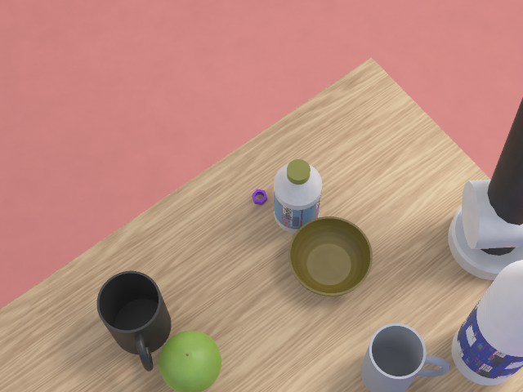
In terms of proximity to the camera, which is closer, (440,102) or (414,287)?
(414,287)

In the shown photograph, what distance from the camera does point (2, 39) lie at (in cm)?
223.4

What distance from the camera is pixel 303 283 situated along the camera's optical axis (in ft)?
3.646

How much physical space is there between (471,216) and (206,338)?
1.213 ft

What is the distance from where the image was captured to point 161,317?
1.051 metres

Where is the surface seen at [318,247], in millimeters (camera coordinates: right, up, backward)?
(78, -71, -1170)

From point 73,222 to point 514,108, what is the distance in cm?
112.1

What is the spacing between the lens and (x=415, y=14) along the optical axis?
2.244m

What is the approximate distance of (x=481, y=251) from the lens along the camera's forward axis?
1131 mm

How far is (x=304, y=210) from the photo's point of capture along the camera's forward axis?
1113 mm

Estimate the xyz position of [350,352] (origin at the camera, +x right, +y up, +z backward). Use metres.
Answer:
(0.118, -0.206, -1.113)

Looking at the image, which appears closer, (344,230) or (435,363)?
(435,363)

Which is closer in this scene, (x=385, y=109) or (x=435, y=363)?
(x=435, y=363)

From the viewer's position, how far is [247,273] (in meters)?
1.161

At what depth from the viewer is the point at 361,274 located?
1.135m

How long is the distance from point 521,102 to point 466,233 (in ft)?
0.839

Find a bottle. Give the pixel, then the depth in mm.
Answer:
(297, 195), 1090 mm

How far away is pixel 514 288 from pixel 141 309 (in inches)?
19.74
